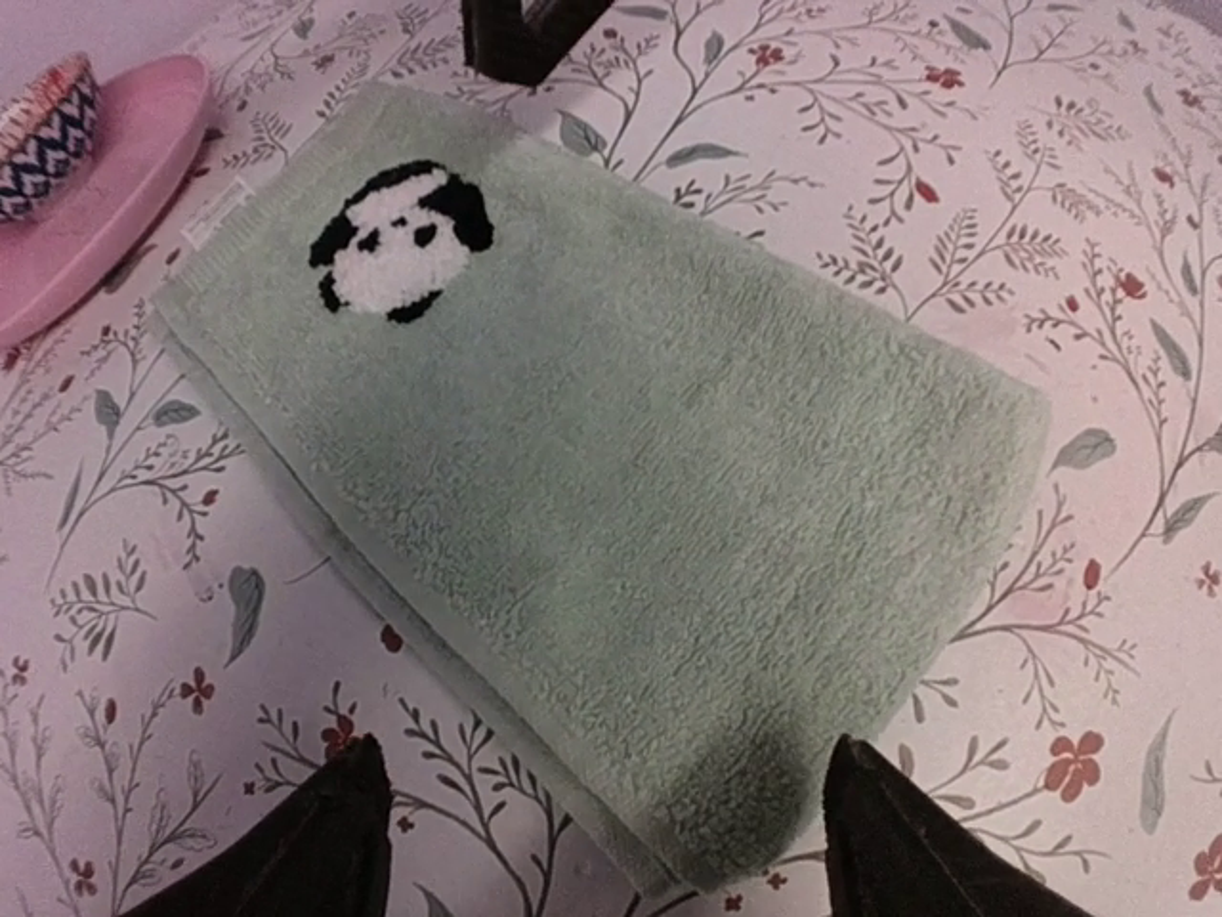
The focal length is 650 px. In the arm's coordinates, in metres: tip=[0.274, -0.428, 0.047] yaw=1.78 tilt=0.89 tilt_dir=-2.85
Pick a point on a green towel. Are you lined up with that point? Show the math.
Green towel: pixel (676, 501)
Going straight down, the gripper lands at: (618, 771)
Offset right in the picture ≈ 0.013 m
Offset up in the picture ≈ 0.056 m
Picture right, in the arm's axes = (cos(yaw), sin(yaw)) = (cos(1.78), sin(1.78)) = (-0.208, 0.978)
Picture up, in the arm's axes = (-sin(yaw), cos(yaw)) = (-0.978, -0.208)
Move = offset right × picture right + offset up × picture up = 0.013 × (-0.208, 0.978) + 0.056 × (-0.978, -0.208) = (-0.057, 0.001) m
New position = tip + move = (0.274, -0.428) + (-0.057, 0.001) = (0.217, -0.427) m
Distance to move = √((-0.057)² + 0.001²) = 0.057 m
Lined up (within 0.02 m)? 0.057 ≥ 0.02, so no
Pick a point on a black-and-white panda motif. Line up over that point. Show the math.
Black-and-white panda motif: pixel (405, 234)
Going straight down, the gripper lands at: (618, 771)
Offset right in the picture ≈ -0.060 m
Offset up in the picture ≈ 0.138 m
Picture right, in the arm's axes = (cos(yaw), sin(yaw)) = (cos(1.78), sin(1.78)) = (-0.208, 0.978)
Picture up, in the arm's axes = (-sin(yaw), cos(yaw)) = (-0.978, -0.208)
Move = offset right × picture right + offset up × picture up = -0.060 × (-0.208, 0.978) + 0.138 × (-0.978, -0.208) = (-0.122, -0.087) m
New position = tip + move = (0.274, -0.428) + (-0.122, -0.087) = (0.152, -0.515) m
Distance to move = √((-0.122)² + (-0.087)²) = 0.150 m
Lined up before the move (within 0.02 m)? 0.150 ≥ 0.02, so no
